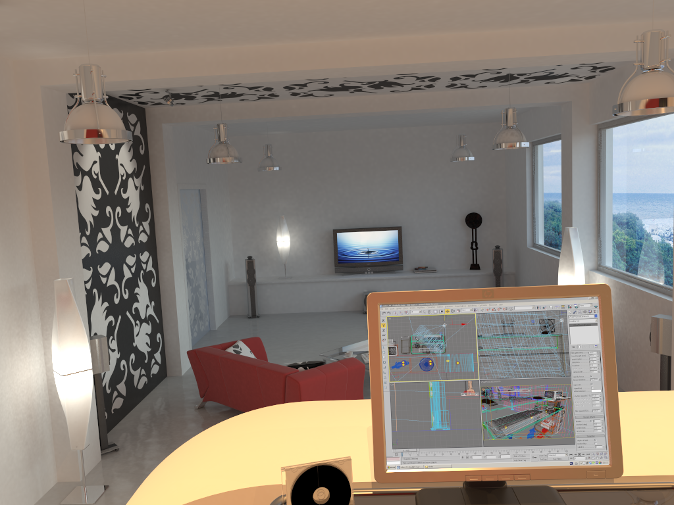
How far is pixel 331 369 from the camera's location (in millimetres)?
5515

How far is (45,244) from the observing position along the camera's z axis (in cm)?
476

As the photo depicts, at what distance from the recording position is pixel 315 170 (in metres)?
11.6

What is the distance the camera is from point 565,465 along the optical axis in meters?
1.08

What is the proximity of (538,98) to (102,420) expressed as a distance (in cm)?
605

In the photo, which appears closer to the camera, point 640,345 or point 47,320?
point 47,320

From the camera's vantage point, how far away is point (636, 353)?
20.1ft

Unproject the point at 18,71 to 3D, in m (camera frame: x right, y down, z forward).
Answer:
(-2.52, -1.43, 4.61)

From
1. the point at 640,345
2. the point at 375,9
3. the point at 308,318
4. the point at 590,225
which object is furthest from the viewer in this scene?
the point at 308,318

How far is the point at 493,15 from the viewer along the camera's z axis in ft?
13.1

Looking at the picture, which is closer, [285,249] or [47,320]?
[47,320]

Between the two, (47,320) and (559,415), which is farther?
(47,320)

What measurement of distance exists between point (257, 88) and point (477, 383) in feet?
18.8

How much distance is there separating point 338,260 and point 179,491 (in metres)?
10.2

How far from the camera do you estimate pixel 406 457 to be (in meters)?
1.10

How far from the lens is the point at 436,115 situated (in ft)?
31.8

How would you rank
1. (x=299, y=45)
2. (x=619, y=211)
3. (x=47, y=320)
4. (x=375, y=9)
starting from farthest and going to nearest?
(x=619, y=211)
(x=47, y=320)
(x=299, y=45)
(x=375, y=9)

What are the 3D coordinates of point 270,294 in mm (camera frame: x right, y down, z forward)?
(-1287, 813, 11359)

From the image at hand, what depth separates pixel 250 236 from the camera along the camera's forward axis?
38.9 ft

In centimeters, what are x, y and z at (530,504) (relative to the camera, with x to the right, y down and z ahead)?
(38, 49, 113)

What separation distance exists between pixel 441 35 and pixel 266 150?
16.6 ft

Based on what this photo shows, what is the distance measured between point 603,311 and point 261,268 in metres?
11.0

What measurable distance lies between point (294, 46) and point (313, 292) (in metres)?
7.22
